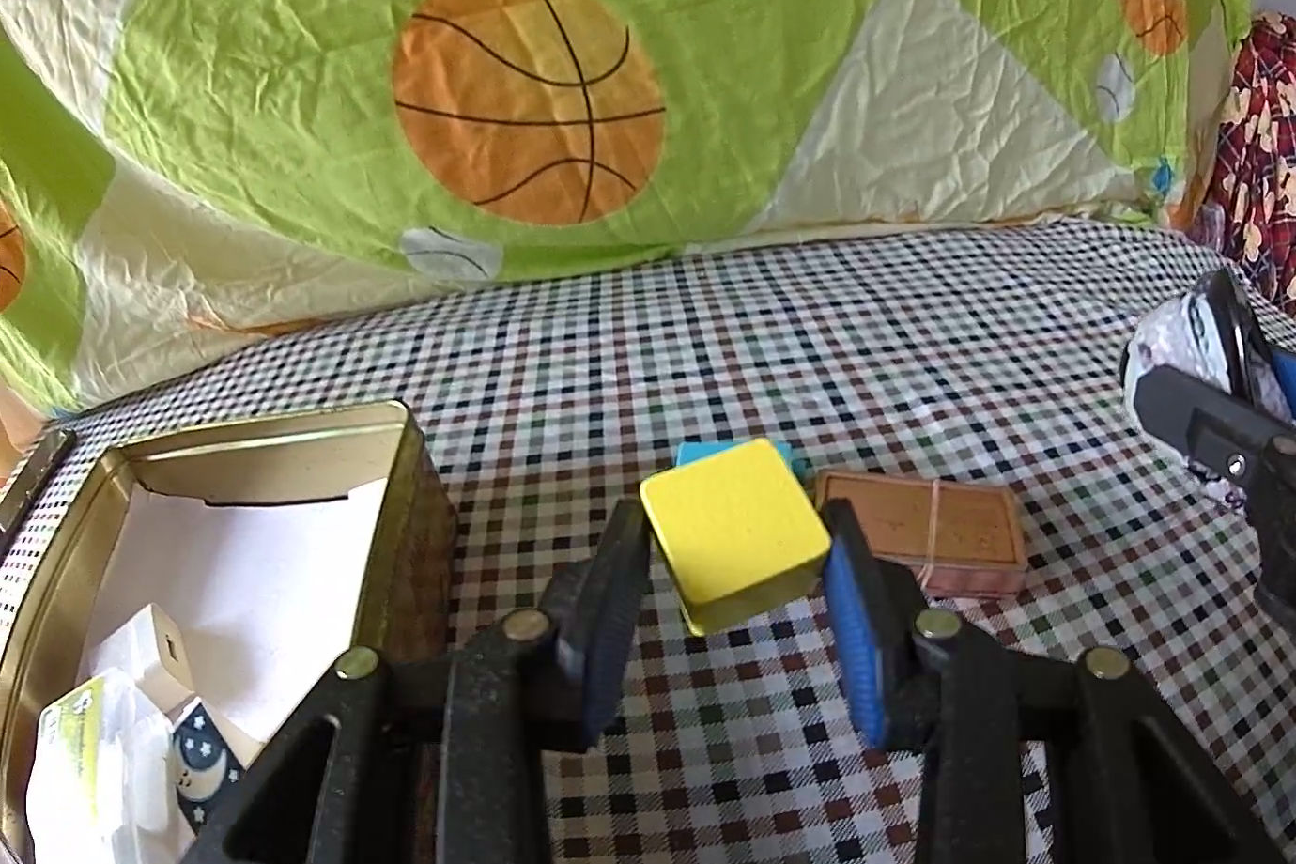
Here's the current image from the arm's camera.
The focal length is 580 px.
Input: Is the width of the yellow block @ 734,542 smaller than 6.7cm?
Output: yes
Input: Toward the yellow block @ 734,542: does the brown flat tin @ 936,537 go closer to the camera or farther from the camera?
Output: closer
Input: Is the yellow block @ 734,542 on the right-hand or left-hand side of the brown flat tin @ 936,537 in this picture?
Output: left
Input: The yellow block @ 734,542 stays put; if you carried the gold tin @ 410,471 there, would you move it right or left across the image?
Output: right
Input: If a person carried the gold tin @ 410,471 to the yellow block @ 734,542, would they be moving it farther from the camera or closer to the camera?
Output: closer
